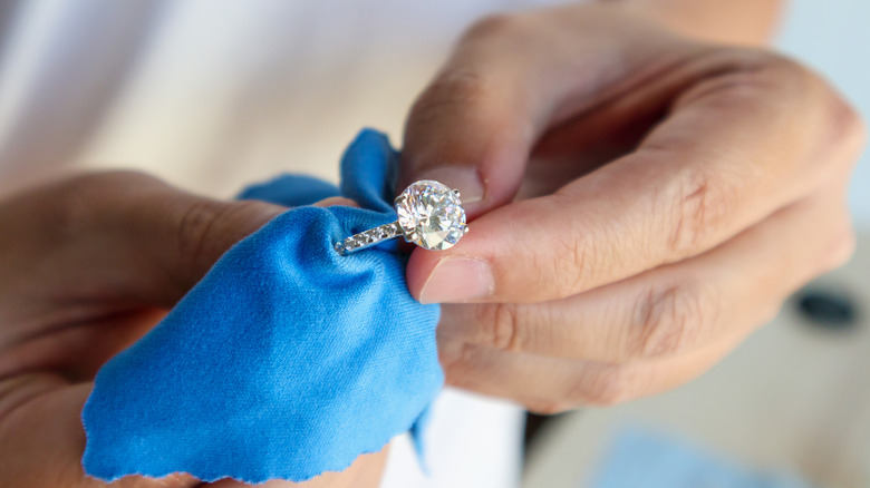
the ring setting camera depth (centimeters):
15.0
